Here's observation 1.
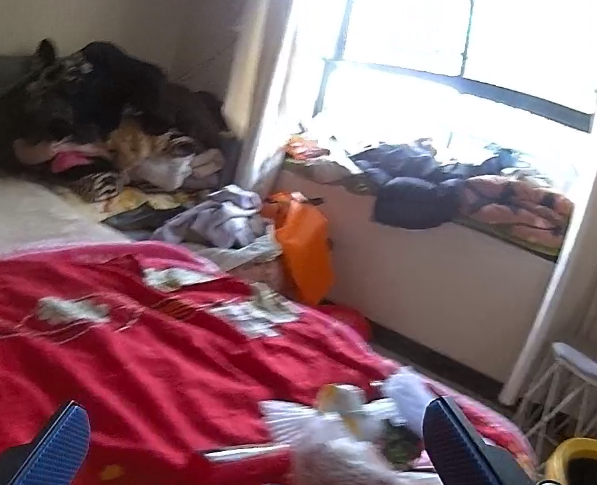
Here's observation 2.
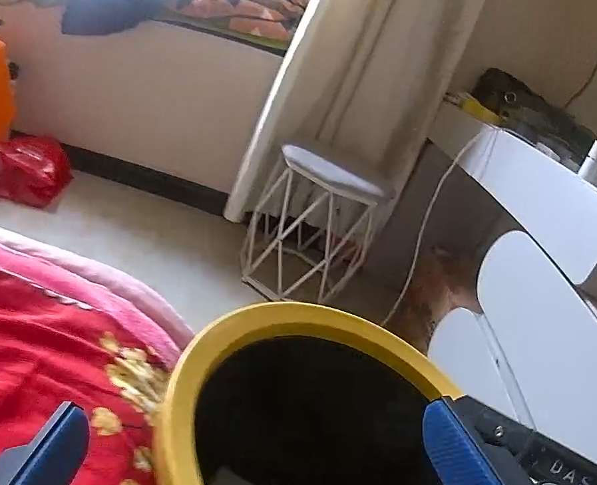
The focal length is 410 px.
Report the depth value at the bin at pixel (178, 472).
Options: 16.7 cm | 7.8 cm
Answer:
16.7 cm
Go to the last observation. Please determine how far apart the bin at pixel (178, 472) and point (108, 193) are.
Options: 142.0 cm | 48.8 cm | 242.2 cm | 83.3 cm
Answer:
142.0 cm
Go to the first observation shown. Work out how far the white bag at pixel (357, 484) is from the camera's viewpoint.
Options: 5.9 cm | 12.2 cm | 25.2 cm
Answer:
25.2 cm
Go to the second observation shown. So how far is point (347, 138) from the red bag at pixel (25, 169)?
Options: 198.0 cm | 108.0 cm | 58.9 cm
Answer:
108.0 cm
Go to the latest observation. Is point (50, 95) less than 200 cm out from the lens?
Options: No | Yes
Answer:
Yes
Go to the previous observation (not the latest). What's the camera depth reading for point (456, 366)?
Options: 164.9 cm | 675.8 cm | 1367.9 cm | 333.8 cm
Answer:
164.9 cm
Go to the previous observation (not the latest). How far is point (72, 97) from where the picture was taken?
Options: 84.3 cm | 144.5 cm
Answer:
144.5 cm
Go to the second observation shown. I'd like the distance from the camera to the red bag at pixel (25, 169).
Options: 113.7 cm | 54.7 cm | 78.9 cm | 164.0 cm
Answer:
113.7 cm
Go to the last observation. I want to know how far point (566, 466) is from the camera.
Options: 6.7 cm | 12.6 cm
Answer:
12.6 cm
